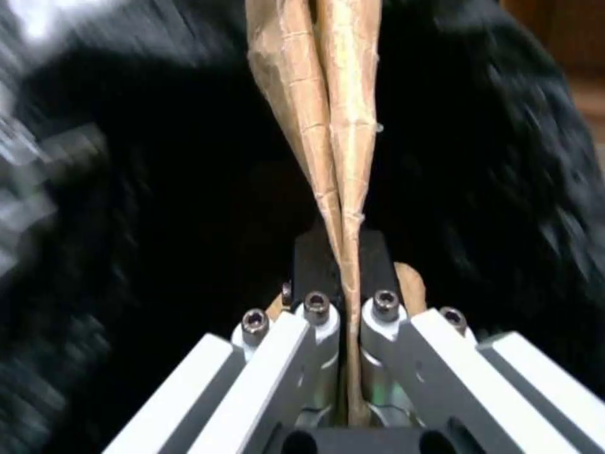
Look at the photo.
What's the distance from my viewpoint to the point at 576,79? The depth is 84.6 centimeters.
